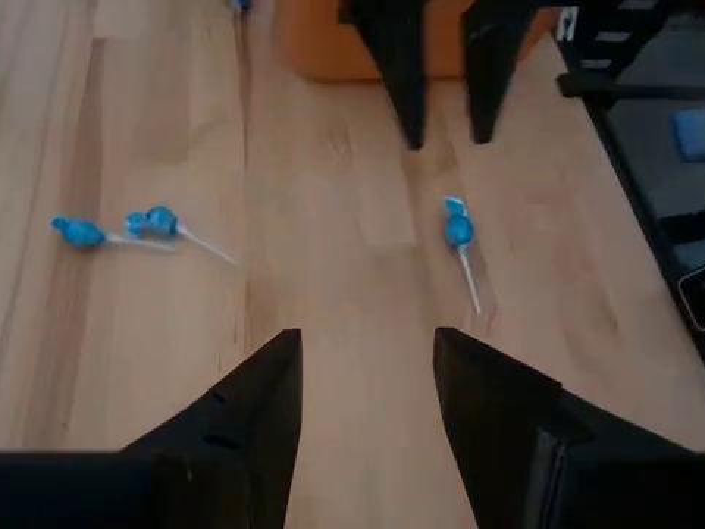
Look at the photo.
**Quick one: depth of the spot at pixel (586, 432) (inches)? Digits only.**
2.5

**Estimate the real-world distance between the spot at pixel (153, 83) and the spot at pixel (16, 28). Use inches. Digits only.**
5.8

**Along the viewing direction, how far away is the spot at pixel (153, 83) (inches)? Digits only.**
16.4

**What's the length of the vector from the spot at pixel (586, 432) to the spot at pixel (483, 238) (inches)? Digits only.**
13.5

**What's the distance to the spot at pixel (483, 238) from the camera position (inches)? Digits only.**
15.5

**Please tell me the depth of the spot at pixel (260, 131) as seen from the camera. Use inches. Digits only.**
16.1

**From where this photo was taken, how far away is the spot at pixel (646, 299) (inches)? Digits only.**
15.4

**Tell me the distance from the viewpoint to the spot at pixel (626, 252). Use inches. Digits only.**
16.1

